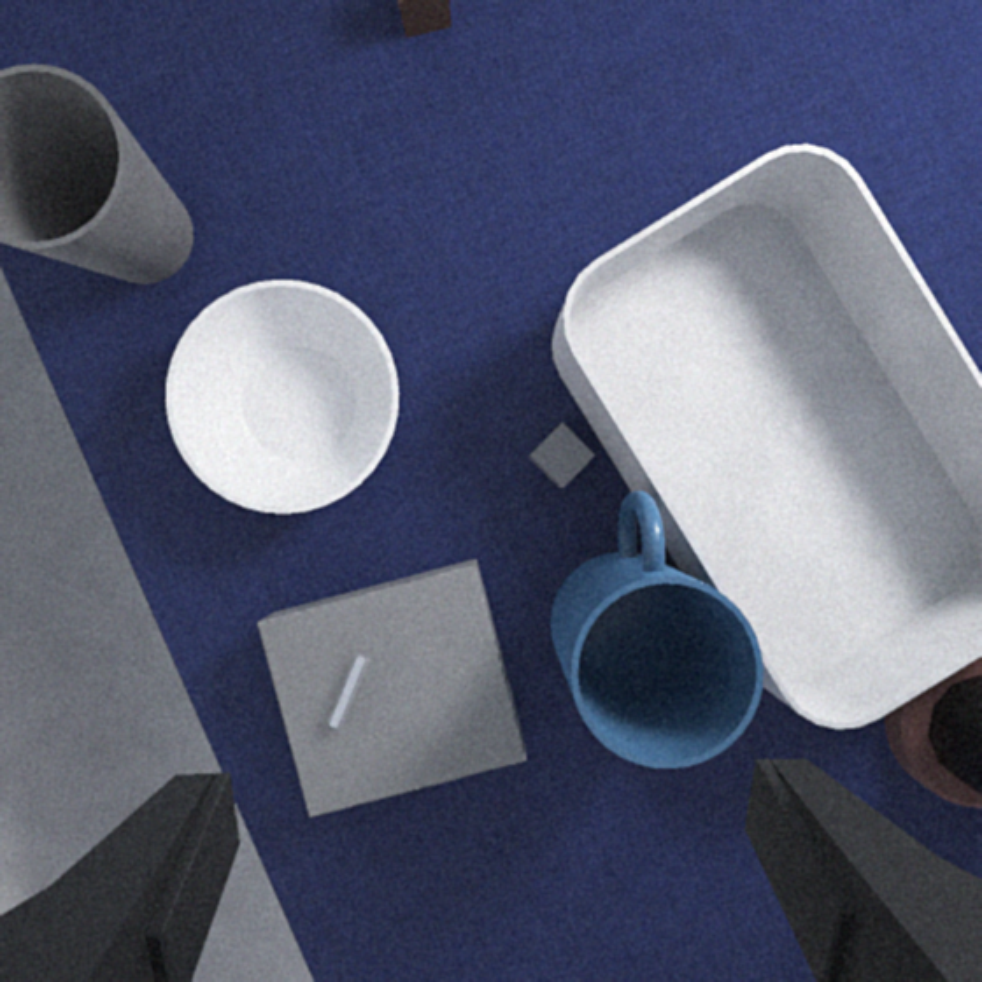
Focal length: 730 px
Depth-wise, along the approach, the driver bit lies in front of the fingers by 23.4 centimeters.
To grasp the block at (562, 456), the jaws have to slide right.
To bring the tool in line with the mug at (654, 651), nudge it right.
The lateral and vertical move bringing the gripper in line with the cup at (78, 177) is 21.0 centimeters left and 11.6 centimeters up.
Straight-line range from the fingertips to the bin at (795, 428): 35.9 centimeters.
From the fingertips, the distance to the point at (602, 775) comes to 33.3 centimeters.
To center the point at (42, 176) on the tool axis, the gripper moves 21.8 centimeters left and 11.6 centimeters up.
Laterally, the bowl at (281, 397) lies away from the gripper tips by 10.9 centimeters left.
